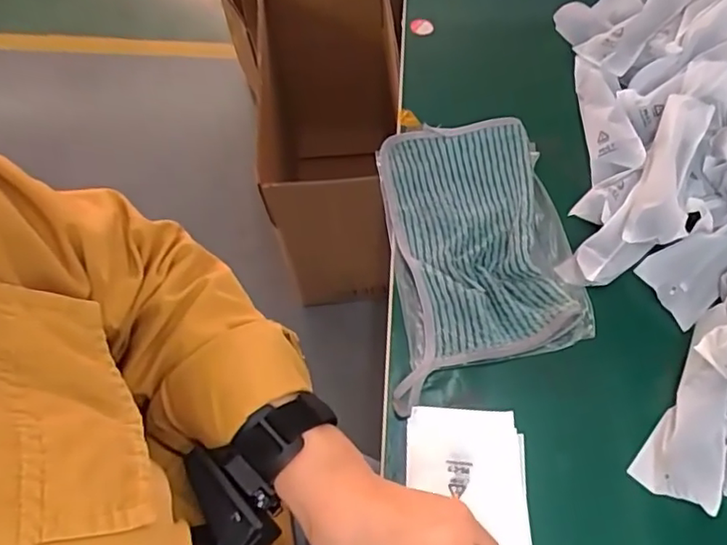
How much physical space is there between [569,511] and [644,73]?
0.408m

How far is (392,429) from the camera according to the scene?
16.15 inches

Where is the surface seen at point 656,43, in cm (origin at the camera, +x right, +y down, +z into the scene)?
(28.6, -22.5, 52.1)

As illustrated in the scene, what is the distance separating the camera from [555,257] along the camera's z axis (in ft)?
1.526

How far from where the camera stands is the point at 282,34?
57.61 inches

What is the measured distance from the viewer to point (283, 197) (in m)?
0.975

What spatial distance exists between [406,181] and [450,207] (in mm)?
45

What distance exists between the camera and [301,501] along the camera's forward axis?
0.329 meters

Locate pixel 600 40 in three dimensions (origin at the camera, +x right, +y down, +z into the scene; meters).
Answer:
(0.238, -0.234, 0.544)

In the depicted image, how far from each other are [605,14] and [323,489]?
544 mm

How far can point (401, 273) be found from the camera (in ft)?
1.525

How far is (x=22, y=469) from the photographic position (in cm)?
22.4

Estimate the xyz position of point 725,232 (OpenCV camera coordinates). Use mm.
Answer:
(300, -33, 434)

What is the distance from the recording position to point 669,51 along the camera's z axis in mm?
508

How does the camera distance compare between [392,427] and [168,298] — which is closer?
[168,298]

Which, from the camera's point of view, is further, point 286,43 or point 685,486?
point 286,43

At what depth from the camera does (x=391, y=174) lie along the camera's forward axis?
19.92 inches

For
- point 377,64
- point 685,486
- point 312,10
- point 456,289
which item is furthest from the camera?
point 377,64

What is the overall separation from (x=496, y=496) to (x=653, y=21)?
1.552 ft

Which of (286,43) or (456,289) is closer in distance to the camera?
(456,289)

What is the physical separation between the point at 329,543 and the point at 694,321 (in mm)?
315

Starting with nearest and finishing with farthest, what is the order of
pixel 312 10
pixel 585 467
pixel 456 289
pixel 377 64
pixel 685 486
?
1. pixel 685 486
2. pixel 585 467
3. pixel 456 289
4. pixel 312 10
5. pixel 377 64

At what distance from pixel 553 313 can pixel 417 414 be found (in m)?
0.127
